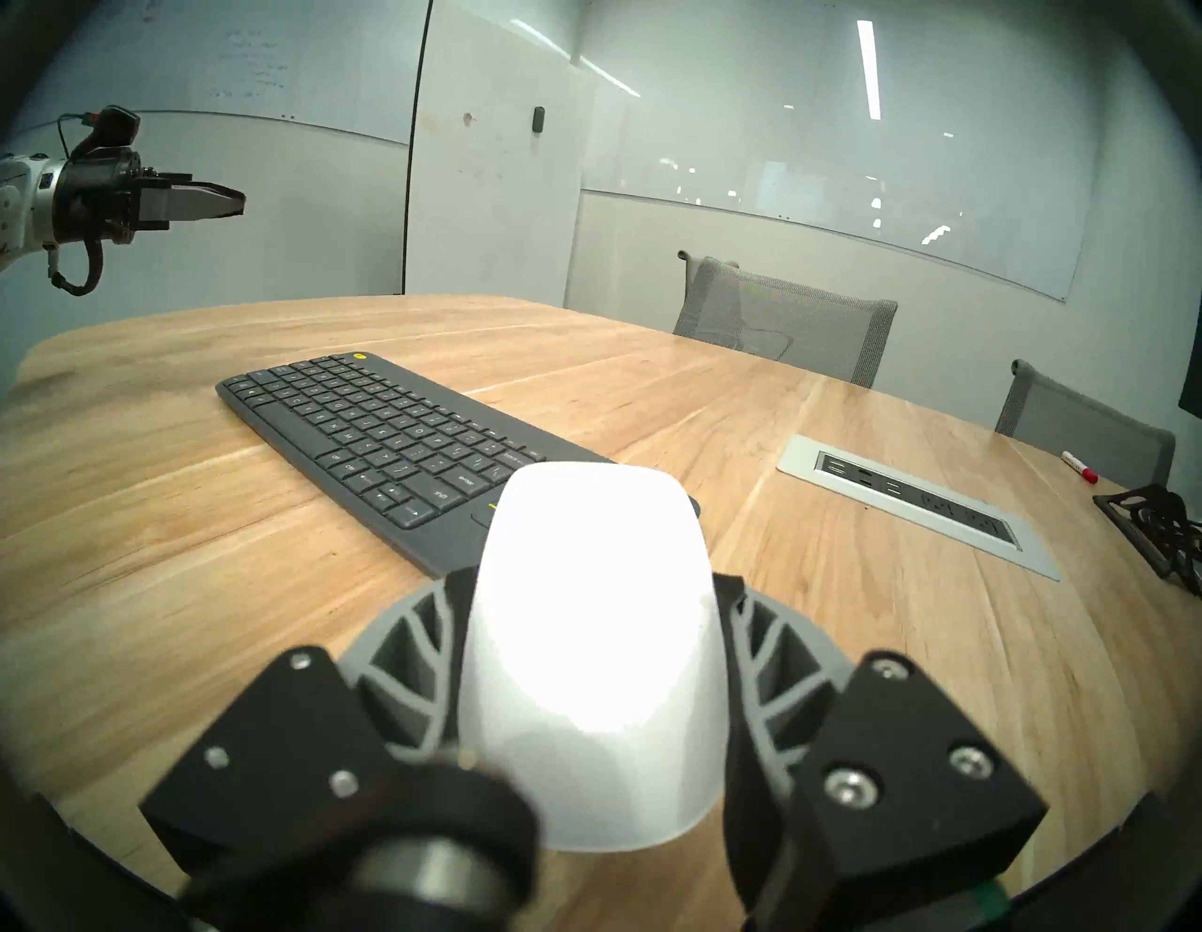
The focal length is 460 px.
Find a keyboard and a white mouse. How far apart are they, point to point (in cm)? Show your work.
Keyboard: at (415, 457), depth ≈ 25.7 cm
White mouse: at (594, 661), depth ≈ 8.4 cm
Offset across the image ≈ 11.0 cm
Depth offset = 25.7 − 8.4 = 17.3 cm
Total distance = √(offset across the image² + depth offset²) = √(11.0² + 17.3²) = 20.5 cm
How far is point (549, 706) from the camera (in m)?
0.080
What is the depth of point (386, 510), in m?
0.214
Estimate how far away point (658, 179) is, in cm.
263.6
